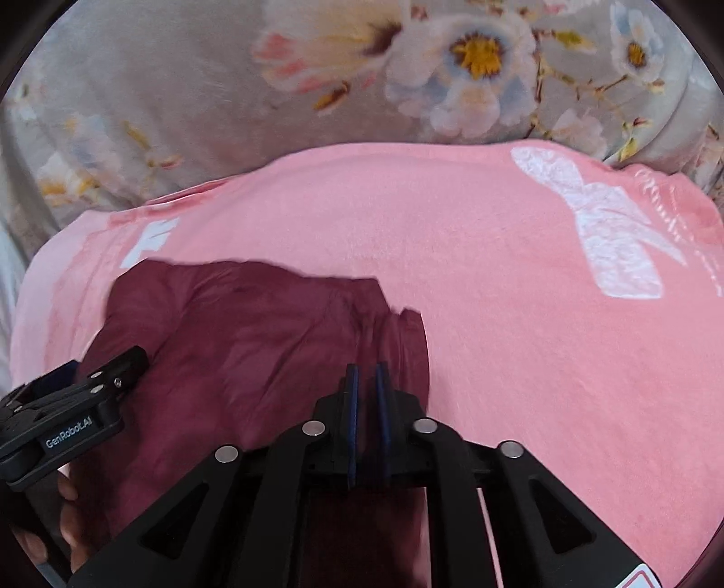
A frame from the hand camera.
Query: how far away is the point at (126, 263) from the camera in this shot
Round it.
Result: 0.29 metres
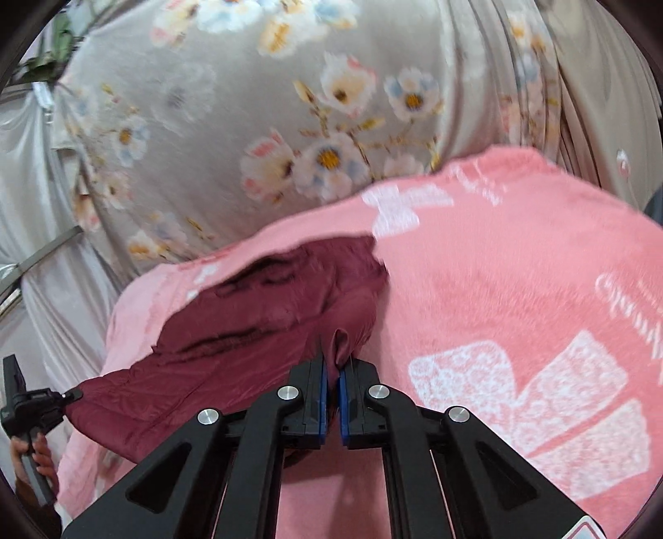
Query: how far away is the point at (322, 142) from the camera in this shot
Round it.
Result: 0.63 metres
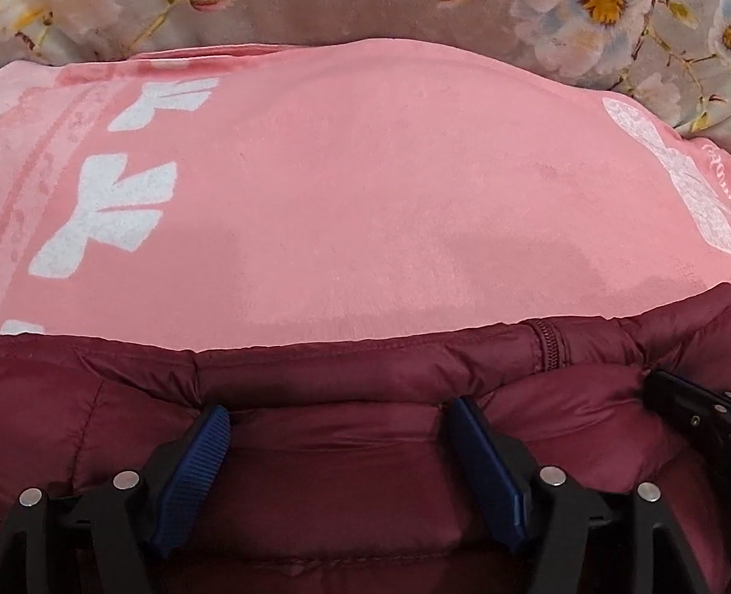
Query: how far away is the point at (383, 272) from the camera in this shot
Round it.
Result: 0.19 metres
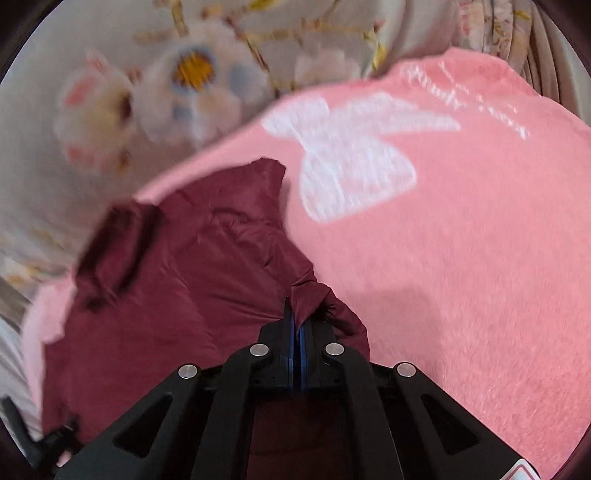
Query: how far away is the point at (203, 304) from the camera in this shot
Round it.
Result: 0.14 metres
